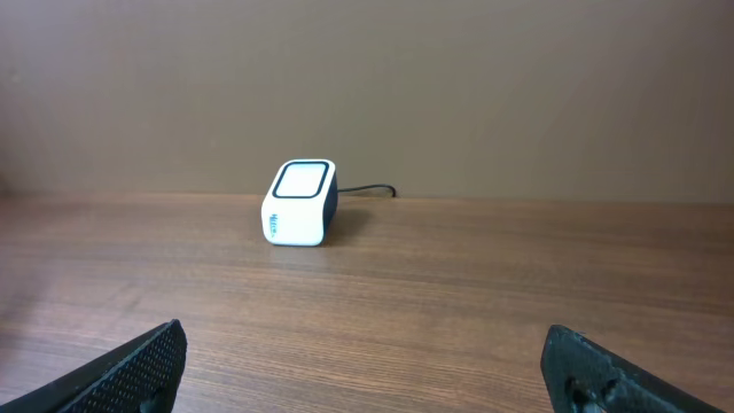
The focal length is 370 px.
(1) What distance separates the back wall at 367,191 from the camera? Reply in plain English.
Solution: Roughly 66.3 centimetres.
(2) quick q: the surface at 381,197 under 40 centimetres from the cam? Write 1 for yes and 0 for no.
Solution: 0
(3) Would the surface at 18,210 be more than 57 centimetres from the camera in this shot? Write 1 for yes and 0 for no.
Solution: 1
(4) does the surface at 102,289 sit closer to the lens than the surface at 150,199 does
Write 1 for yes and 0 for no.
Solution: 1
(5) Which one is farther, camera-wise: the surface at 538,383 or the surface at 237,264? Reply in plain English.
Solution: The surface at 237,264 is more distant.
